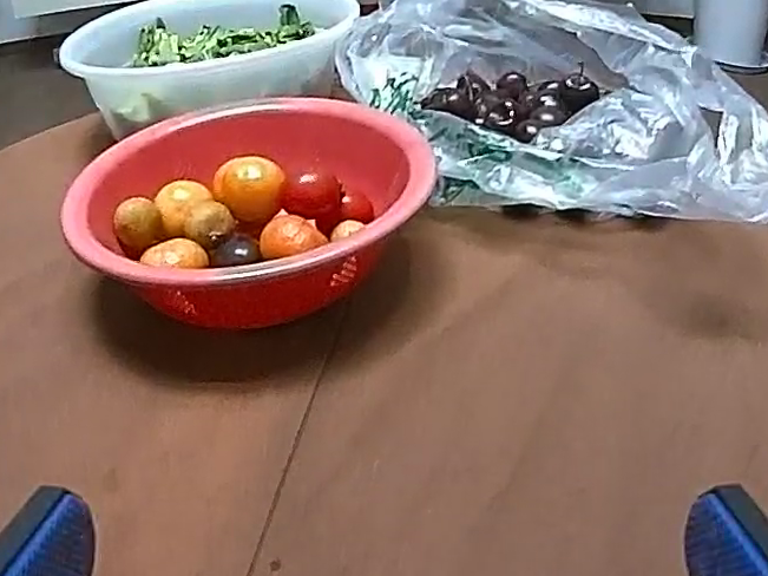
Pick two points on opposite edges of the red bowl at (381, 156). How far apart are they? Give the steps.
Physical size ~ 17.6 cm
Edge pixels: (68, 245), (434, 184)
Size in pixels = sqrt((434 - 68)**2 + (245 - 184)**2) = 371 px
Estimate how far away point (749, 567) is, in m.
0.09
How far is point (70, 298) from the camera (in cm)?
37.7
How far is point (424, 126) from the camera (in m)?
0.42
